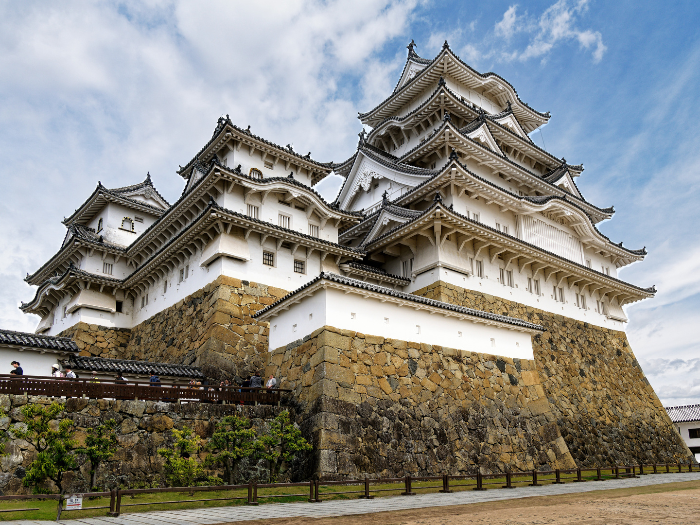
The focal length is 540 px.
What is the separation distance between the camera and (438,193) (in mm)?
22638

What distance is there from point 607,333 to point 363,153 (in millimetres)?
17580

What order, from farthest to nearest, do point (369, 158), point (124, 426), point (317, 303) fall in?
point (369, 158) → point (317, 303) → point (124, 426)

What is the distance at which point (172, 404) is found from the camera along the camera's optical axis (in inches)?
555

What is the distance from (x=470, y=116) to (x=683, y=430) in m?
29.4

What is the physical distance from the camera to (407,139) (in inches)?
1330

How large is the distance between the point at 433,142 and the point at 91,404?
20.3 meters

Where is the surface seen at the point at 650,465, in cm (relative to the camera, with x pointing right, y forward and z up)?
(1308, 2293, -885)

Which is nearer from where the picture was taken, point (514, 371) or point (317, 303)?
point (317, 303)

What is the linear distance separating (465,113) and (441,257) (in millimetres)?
12843

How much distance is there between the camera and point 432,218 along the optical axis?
2252 cm

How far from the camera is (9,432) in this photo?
12202 millimetres

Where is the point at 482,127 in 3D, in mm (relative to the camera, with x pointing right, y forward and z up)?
(7434, 29847, 7567)

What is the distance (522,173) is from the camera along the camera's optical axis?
1190 inches

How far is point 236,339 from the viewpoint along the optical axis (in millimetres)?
19930

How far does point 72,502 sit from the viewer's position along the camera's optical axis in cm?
857

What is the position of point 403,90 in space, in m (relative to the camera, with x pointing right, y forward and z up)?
(3.39, 34.00, 10.92)

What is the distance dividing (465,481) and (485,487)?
121cm

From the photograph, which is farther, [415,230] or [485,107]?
[485,107]

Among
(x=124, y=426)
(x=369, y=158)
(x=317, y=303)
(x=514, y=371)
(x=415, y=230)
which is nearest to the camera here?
(x=124, y=426)

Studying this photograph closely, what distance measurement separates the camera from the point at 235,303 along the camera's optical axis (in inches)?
800

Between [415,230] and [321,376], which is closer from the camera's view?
[321,376]

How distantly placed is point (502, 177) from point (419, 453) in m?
19.8
